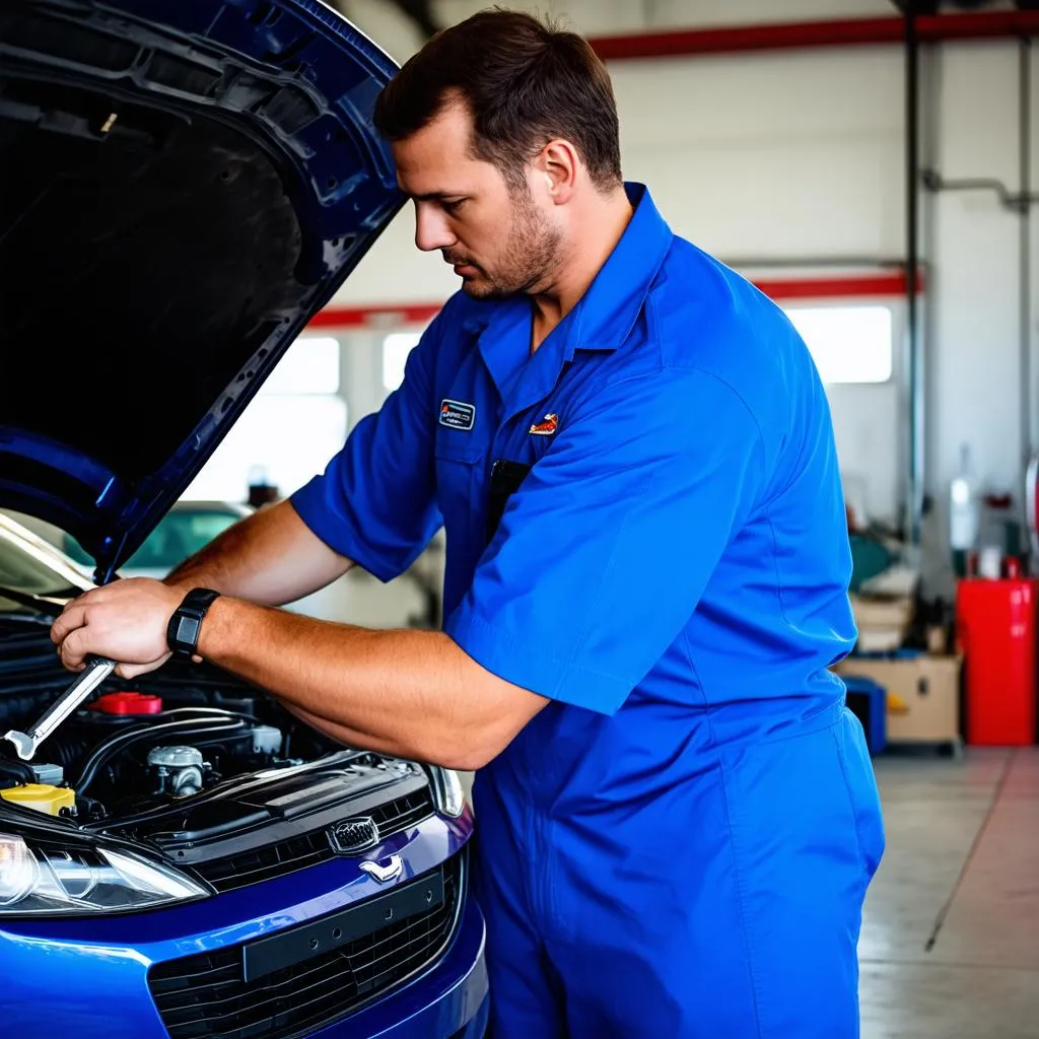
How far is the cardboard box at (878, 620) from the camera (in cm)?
653.1
